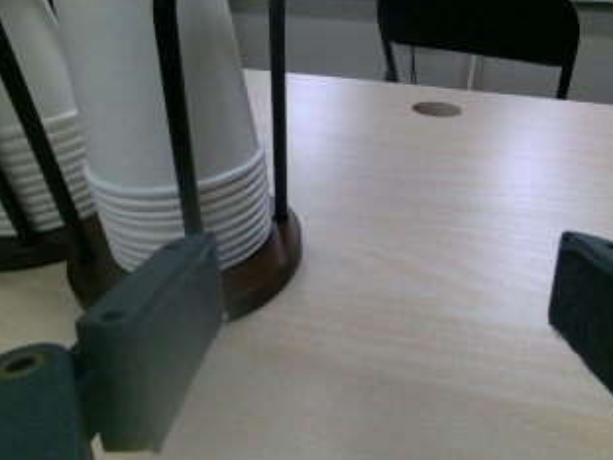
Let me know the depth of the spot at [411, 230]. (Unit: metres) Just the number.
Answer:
0.234
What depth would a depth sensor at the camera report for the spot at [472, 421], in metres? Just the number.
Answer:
0.138
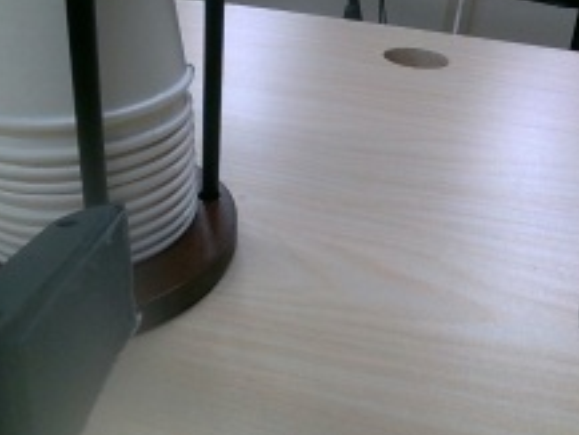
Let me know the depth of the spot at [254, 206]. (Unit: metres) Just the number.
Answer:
0.246
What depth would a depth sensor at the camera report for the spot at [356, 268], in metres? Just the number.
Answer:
0.213
